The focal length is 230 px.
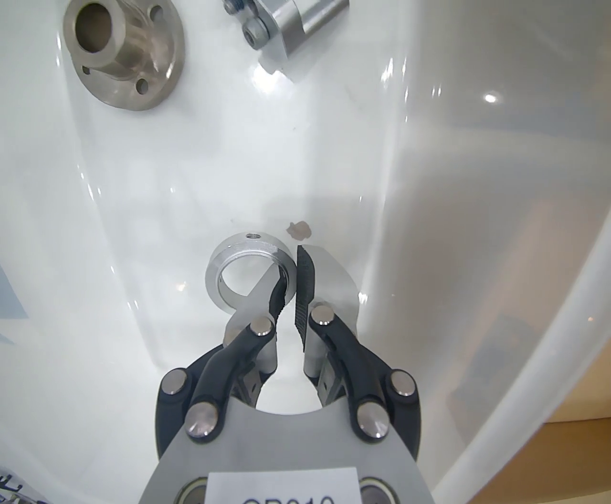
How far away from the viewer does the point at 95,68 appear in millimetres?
90

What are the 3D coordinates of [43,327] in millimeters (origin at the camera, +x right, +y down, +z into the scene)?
(-213, 65, 183)

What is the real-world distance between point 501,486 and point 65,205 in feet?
1.257

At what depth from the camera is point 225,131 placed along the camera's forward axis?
0.121 m

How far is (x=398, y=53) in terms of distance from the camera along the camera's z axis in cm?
9.9

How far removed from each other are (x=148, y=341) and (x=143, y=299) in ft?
0.141

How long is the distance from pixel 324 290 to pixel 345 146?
7.7 cm

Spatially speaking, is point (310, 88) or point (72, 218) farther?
point (72, 218)

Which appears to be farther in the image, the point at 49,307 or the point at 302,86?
the point at 49,307

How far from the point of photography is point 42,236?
0.156 metres

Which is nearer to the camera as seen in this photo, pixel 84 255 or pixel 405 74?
pixel 405 74

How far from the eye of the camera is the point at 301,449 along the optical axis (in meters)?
0.053

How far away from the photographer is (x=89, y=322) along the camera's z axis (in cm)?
18.5

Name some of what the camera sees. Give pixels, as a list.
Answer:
- silver ring collar [247, 245]

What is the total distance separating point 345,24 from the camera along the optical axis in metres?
0.098

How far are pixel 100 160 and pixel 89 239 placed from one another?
0.187 feet

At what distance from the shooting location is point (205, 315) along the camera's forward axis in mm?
173

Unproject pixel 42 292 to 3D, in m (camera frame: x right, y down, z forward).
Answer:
(-0.205, 0.033, 0.176)
